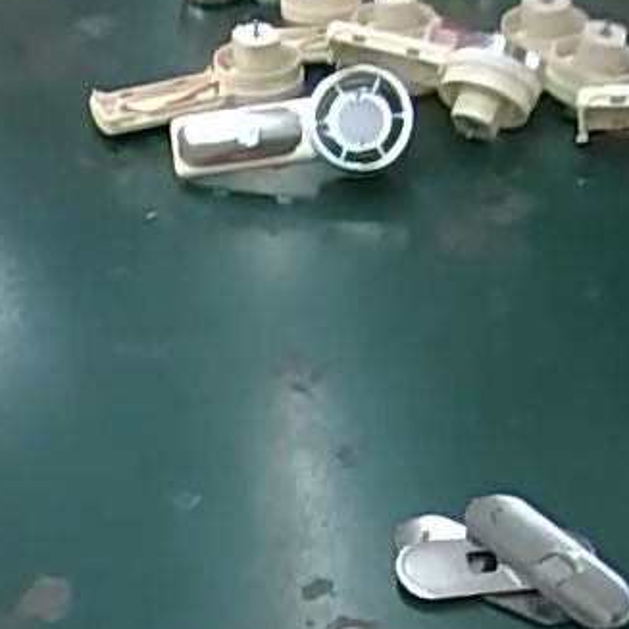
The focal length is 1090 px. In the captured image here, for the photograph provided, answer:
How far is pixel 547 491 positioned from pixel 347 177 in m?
0.18

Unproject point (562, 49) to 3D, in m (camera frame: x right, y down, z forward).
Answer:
(0.106, -0.113, 0.480)

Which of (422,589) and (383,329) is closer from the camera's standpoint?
(422,589)

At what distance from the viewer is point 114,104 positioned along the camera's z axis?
467mm

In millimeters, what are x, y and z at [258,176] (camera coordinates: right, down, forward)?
(-22, -55, 441)

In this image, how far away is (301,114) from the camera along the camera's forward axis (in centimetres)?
43.6

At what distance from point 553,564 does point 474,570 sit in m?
0.02

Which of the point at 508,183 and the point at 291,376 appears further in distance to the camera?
the point at 508,183

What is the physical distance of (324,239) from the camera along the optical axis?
433mm

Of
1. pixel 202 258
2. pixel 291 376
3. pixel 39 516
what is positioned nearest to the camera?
pixel 39 516

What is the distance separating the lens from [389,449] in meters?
0.32

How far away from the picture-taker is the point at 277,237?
1.406 feet

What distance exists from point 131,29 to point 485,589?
0.38 meters

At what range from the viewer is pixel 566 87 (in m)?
0.47

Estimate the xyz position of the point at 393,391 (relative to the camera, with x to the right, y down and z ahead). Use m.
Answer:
(0.025, 0.024, 0.340)

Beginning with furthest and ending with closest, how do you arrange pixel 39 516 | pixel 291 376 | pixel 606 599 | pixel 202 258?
pixel 202 258
pixel 291 376
pixel 39 516
pixel 606 599

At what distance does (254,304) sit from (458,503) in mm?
115

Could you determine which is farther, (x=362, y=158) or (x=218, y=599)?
(x=362, y=158)

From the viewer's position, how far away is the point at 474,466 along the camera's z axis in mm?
308

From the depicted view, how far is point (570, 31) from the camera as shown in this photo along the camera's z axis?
49.2 centimetres

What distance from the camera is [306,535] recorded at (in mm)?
295

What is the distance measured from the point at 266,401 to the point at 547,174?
6.80 inches

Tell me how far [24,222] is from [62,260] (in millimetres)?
36
